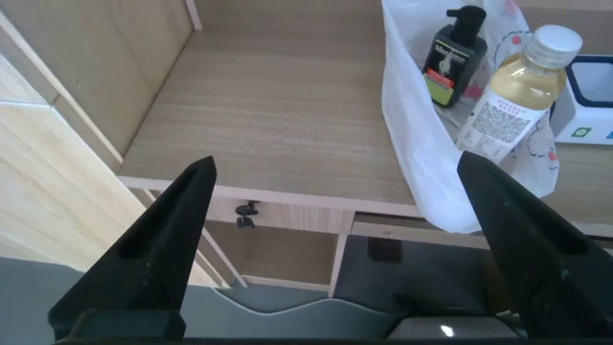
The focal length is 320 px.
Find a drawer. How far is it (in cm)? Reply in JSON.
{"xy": [405, 229], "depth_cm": 48.1}
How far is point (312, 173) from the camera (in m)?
0.409
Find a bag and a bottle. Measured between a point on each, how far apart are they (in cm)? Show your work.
Bag: at (422, 134), depth ≈ 32.5 cm
Bottle: at (527, 82), depth ≈ 29.6 cm
Offset across the image ≈ 10.0 cm
Depth offset = 32.5 - 29.6 = 2.9 cm
Straight-line distance = √(offset across the image² + depth offset²) = √(10.0² + 2.9²) = 10.4 cm
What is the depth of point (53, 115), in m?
0.337
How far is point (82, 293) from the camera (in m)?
0.072
